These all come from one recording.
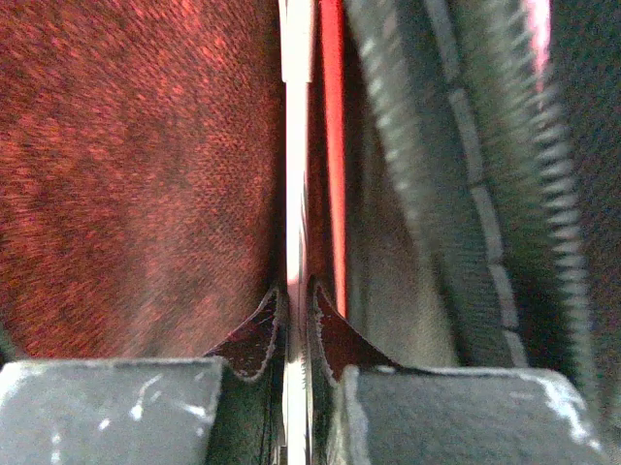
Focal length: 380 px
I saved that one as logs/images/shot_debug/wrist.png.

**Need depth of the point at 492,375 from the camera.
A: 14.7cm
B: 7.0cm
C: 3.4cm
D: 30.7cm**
C

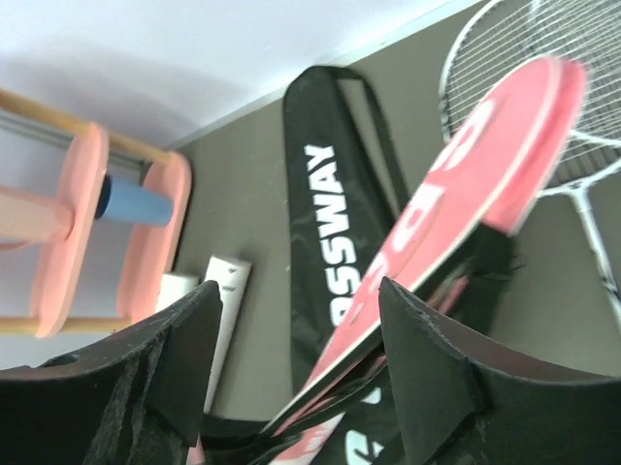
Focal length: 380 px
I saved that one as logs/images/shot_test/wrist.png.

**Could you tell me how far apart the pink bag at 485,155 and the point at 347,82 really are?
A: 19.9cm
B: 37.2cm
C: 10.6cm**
B

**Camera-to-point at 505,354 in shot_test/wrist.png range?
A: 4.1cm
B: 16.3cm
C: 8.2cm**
C

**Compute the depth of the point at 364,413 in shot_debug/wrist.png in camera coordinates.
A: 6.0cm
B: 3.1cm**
B

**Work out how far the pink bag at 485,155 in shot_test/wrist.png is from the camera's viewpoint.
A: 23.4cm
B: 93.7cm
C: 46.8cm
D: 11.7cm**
A

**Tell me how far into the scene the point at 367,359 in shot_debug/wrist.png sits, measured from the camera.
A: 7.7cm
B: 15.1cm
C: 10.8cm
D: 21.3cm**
A

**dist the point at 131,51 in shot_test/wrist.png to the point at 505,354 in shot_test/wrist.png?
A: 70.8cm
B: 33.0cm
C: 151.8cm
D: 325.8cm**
A

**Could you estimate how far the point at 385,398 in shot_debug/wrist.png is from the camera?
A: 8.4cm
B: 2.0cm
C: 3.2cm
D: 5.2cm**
C

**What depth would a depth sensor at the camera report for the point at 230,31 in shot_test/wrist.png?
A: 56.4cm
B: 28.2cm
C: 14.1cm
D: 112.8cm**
A

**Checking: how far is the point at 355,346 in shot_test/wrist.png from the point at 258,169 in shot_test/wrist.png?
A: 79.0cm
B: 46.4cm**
B

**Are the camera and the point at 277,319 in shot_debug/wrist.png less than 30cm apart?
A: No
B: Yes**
B

